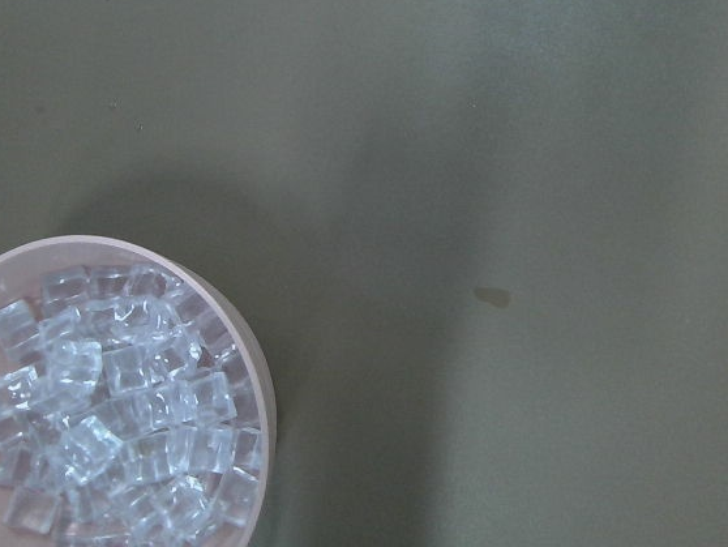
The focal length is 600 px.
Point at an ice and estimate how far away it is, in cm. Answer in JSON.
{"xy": [30, 511], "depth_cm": 34.5}
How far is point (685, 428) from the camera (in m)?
0.341
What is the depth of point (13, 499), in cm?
34.6
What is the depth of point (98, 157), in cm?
40.9
